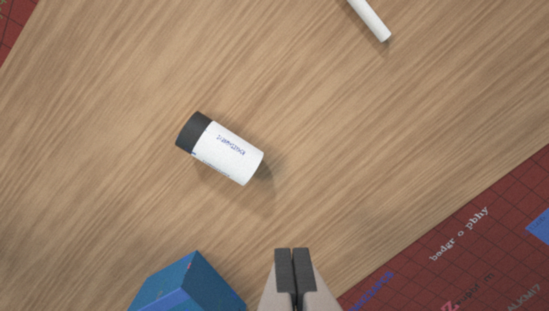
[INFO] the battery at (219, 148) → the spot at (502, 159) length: 20.1 cm
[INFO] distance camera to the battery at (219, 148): 14.4 cm
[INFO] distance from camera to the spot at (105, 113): 16.2 cm
